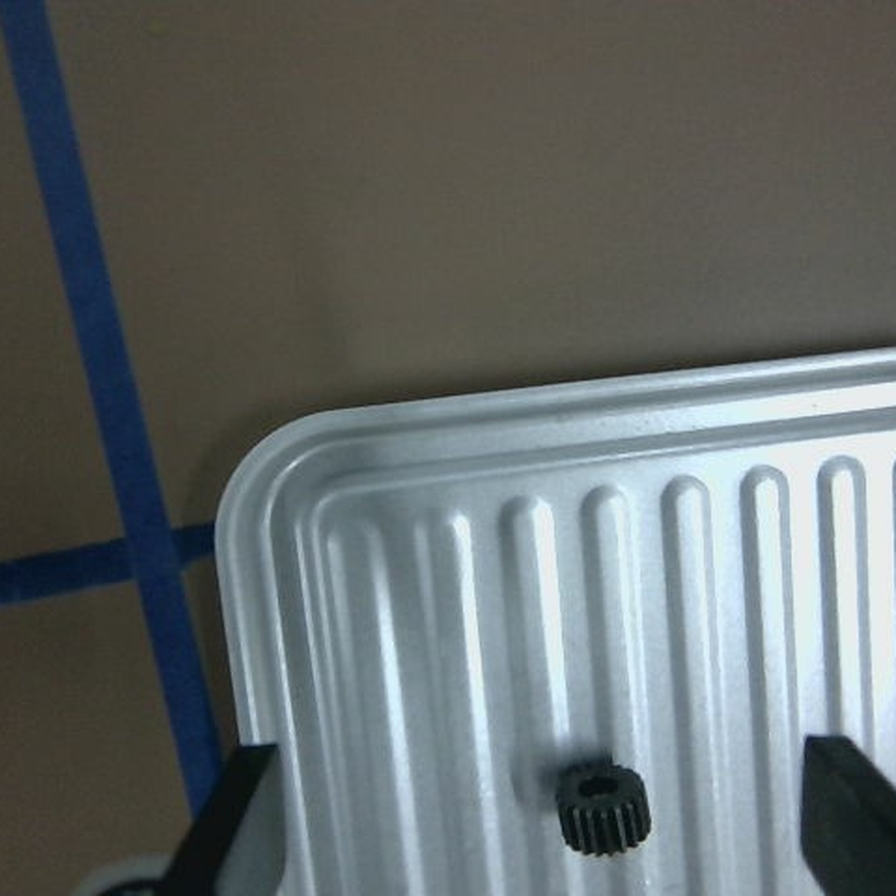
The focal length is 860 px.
Q: how much do we translate the arm in the plane normal to the approach direction to target the tray gear
[cm]
A: right: 1.7 cm and down: 2.6 cm
Q: Suppose you drive the end effector forward by 6.4 cm. Would you still come up short of the tray gear?
A: nope
